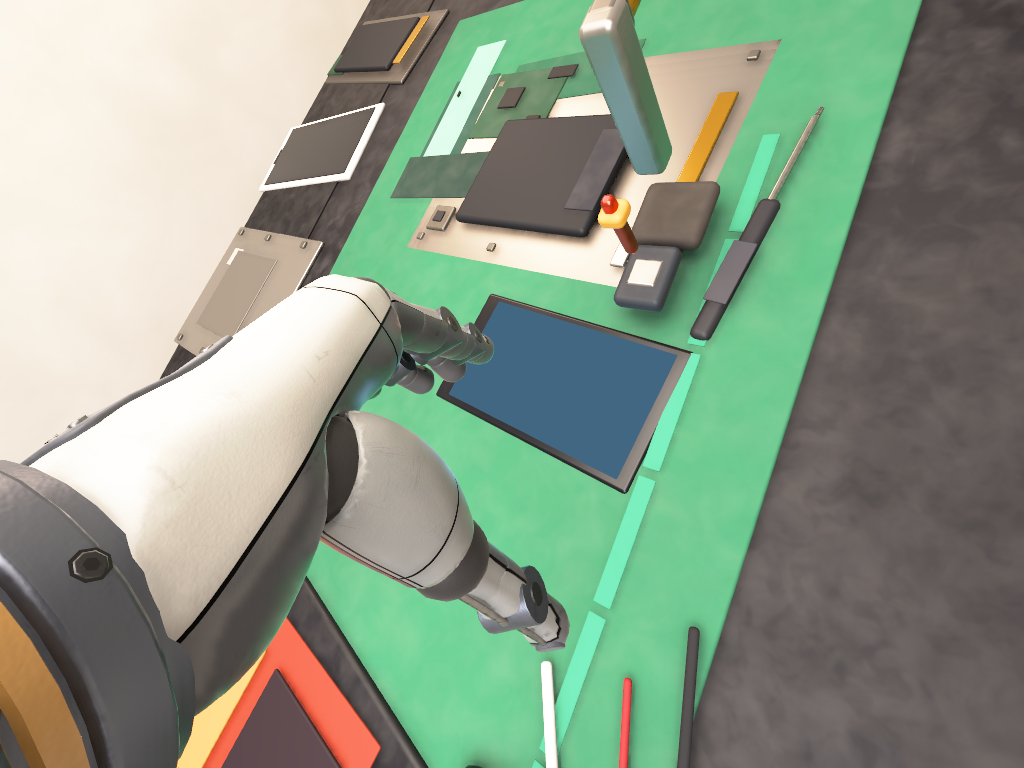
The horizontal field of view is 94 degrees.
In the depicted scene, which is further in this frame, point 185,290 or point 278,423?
point 185,290

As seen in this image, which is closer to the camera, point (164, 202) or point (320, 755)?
point (320, 755)

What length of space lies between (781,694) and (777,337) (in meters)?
0.330

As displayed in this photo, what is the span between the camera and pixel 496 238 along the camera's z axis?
775 mm

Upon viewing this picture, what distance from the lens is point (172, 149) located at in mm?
1571

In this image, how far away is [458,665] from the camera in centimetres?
54.9

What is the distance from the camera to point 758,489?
46.0 centimetres

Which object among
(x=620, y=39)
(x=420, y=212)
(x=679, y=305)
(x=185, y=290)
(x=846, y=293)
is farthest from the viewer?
(x=185, y=290)

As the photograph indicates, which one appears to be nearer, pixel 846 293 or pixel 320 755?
pixel 846 293

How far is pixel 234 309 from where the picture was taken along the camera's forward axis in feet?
3.762

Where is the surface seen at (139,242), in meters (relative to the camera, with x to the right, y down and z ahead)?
(-1.217, -0.462, 1.559)

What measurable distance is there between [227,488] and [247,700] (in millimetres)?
809

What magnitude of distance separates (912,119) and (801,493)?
42.9 cm

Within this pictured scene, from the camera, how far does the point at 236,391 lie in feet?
0.268

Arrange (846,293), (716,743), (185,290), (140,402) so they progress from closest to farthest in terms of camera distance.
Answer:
(140,402)
(716,743)
(846,293)
(185,290)

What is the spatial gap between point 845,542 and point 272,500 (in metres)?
0.492

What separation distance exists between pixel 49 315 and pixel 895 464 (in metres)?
2.020

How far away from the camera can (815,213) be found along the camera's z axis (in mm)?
527

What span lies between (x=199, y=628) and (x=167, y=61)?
2.076 metres

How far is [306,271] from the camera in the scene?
3.437 feet

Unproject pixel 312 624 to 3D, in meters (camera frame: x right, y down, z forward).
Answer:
(-0.279, 0.337, 0.668)

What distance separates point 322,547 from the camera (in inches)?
28.54

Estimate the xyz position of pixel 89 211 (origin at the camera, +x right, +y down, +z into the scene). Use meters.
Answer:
(-1.283, -0.524, 1.448)
